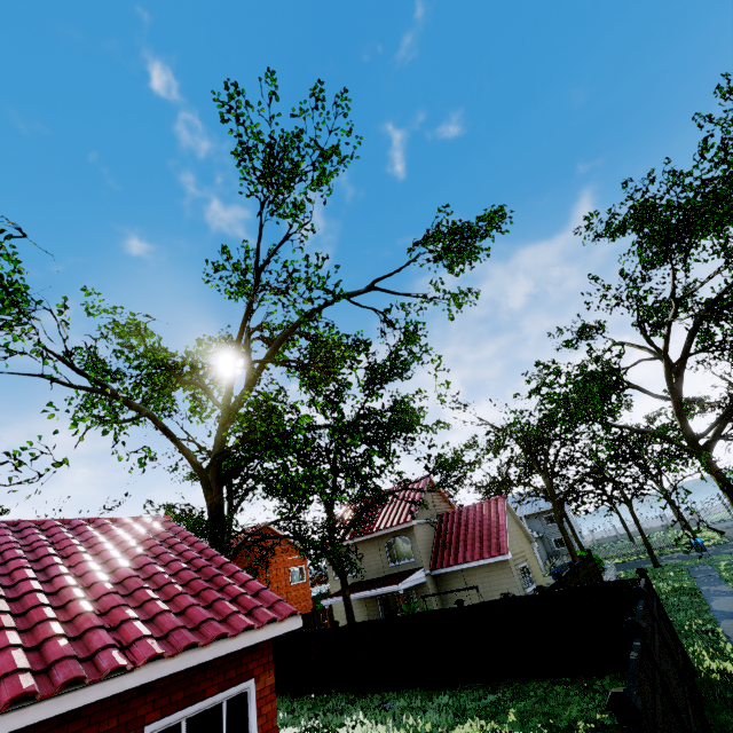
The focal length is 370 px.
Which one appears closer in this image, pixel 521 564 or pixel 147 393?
pixel 147 393

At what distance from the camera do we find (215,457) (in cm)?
1722

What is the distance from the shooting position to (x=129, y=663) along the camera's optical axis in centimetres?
526

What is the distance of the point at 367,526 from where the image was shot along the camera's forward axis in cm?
2658

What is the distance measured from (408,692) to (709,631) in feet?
35.3

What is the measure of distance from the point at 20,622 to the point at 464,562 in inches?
860

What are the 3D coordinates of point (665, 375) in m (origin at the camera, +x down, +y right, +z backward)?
(0.32, 11.27, -13.80)

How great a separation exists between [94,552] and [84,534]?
1.12 meters

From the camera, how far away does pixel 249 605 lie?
7.41 m

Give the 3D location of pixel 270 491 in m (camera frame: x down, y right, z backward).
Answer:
(6.93, -5.28, -20.25)

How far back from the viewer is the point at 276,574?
108 ft

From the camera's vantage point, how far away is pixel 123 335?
18.3 metres

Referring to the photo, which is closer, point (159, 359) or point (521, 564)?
point (159, 359)

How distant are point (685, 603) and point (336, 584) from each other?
65.7 ft

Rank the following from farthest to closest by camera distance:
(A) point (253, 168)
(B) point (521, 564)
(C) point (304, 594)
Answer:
(C) point (304, 594)
(B) point (521, 564)
(A) point (253, 168)

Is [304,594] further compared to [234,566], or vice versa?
[304,594]

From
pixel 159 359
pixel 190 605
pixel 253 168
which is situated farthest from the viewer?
pixel 159 359

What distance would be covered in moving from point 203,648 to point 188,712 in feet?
3.42

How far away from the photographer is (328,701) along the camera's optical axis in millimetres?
14836

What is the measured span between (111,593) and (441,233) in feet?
66.0

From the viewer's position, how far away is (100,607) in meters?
6.37

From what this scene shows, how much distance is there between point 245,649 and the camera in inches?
282

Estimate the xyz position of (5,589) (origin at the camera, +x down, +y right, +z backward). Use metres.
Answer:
(3.83, -6.21, -6.30)
